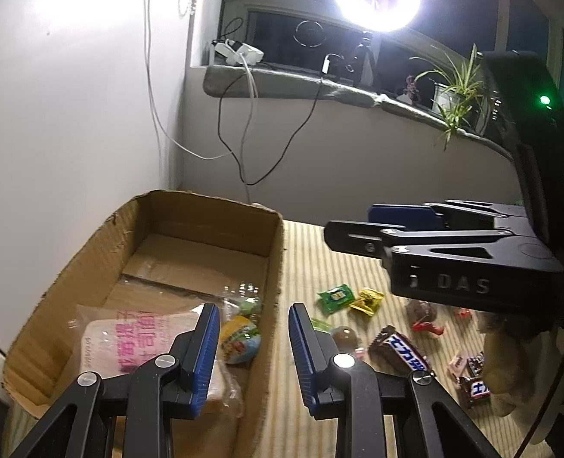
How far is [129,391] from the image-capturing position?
5.7 centimetres

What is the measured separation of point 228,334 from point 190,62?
0.603 metres

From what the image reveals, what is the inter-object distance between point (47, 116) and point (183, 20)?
43.0 centimetres

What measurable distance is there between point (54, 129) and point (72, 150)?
4.2cm

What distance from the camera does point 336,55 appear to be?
619 millimetres

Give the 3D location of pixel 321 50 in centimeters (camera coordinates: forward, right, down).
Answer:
(116.2, 23.5, -94.7)

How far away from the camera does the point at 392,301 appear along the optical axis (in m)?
0.295

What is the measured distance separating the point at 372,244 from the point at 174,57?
54.3 cm

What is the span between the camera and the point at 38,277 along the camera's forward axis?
17.3 cm

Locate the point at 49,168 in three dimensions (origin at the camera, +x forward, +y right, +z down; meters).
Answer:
(0.178, -0.222, -0.064)

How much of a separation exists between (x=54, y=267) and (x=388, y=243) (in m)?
0.303

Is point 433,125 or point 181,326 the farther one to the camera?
point 433,125

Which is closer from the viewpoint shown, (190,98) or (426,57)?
(190,98)

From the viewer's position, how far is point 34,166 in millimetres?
154

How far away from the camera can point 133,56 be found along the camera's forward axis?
0.914ft

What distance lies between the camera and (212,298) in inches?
9.58

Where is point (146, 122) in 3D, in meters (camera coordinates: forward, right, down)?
(0.390, -0.230, -0.190)

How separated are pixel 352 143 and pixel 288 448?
2.139ft

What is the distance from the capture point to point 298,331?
0.318ft

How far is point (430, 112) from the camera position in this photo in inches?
26.17

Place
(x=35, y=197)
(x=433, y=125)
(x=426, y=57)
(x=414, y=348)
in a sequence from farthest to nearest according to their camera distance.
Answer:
1. (x=426, y=57)
2. (x=433, y=125)
3. (x=414, y=348)
4. (x=35, y=197)

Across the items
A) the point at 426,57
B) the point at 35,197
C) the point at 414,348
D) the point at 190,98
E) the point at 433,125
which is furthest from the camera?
the point at 426,57

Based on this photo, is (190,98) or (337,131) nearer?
(190,98)
